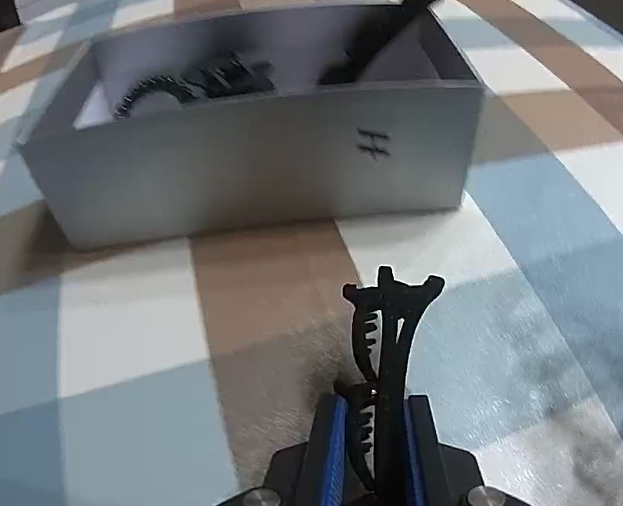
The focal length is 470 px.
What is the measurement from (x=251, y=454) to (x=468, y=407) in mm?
73

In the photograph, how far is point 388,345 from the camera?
0.124 meters

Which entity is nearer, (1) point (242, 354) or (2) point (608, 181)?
(1) point (242, 354)

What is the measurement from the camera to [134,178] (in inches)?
7.01

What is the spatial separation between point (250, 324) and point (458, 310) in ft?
0.256

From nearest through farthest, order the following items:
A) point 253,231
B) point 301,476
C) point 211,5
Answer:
point 301,476
point 253,231
point 211,5

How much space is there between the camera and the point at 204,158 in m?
0.175

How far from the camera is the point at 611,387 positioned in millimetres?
143

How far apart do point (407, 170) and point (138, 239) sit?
12.1cm

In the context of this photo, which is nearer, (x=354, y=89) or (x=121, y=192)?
(x=354, y=89)

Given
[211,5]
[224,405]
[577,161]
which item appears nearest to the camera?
[224,405]

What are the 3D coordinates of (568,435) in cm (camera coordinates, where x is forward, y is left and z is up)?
(13.4, -8.6, -6.1)

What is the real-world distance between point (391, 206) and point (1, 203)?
226 millimetres

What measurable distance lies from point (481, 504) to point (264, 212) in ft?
0.493

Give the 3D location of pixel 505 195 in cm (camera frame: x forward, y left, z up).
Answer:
(21.0, -9.1, 2.8)

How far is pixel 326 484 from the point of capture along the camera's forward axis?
0.267ft

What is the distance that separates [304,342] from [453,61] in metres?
0.130

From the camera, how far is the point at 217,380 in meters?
0.160

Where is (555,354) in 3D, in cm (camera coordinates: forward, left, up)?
(15.5, -8.9, -3.7)

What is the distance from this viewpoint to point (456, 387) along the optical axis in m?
0.151

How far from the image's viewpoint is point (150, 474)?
139 millimetres

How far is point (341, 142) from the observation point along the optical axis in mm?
174
